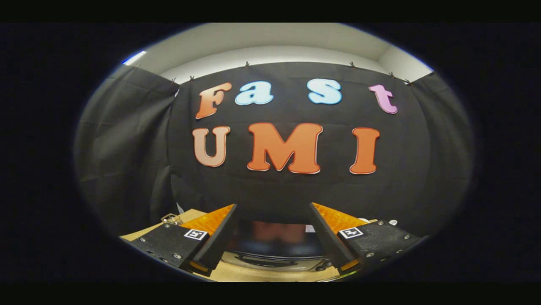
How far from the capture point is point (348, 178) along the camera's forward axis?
2.079 feet

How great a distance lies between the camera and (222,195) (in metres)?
0.813

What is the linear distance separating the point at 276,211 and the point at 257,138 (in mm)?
474

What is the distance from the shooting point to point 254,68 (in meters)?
0.726

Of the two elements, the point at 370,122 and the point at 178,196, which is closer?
the point at 370,122

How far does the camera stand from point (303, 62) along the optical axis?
0.658m

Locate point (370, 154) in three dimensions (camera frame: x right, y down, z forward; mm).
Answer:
(508, -22, 598)

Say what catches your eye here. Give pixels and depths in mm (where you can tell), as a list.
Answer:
- dark handle bar (266, 259)
- light wooden table (253, 274)
- black cloth wall (296, 191): 699 mm
- toaster oven (274, 244)

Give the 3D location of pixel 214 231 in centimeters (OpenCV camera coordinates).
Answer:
(-4.5, 6.4, 8.4)

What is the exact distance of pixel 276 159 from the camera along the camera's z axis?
0.710m

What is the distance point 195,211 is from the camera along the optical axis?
86.8 cm

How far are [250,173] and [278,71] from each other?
0.727m

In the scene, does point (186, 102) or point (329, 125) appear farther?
point (186, 102)

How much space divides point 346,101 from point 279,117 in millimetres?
391

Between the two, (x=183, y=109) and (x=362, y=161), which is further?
(x=183, y=109)

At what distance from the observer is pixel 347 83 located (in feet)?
1.997

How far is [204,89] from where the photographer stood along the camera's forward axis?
0.813 m

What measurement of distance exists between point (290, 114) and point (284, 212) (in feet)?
1.987
